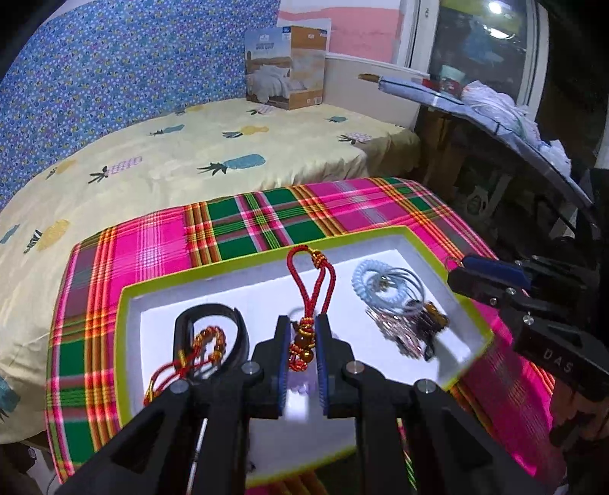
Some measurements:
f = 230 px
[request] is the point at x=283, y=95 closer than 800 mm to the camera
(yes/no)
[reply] No.
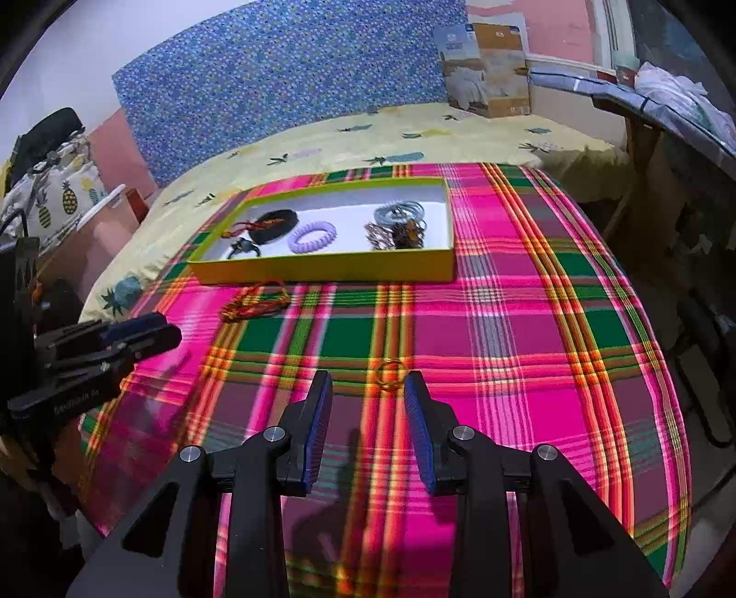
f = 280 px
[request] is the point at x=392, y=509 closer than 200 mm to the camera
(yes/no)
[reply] Yes.
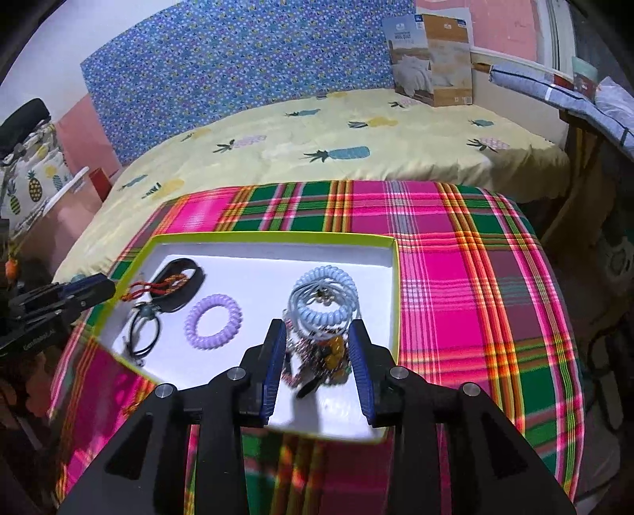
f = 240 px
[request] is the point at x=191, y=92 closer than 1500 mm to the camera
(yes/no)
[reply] Yes.
